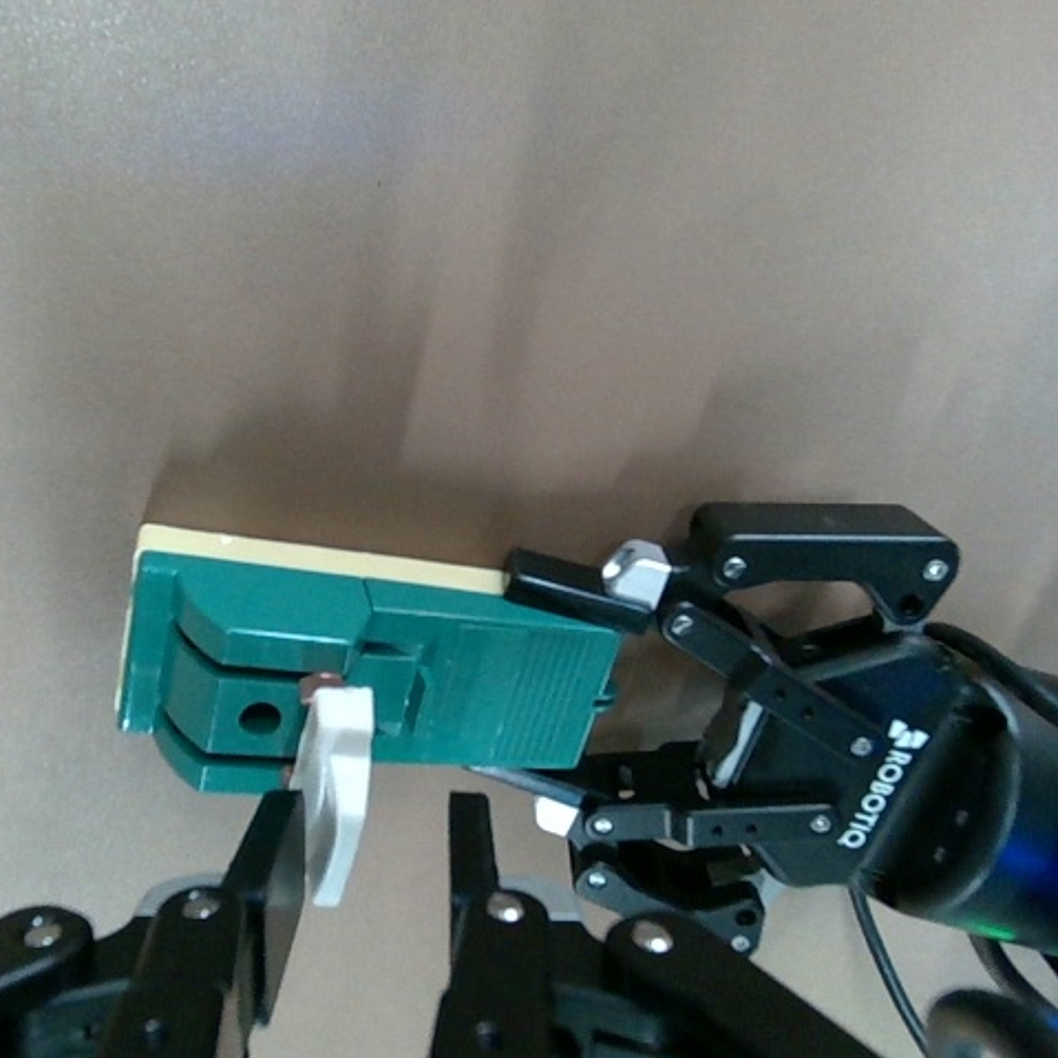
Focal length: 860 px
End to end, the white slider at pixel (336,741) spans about 3.9 centimeters.
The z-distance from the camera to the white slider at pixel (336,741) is 15.5 centimeters.
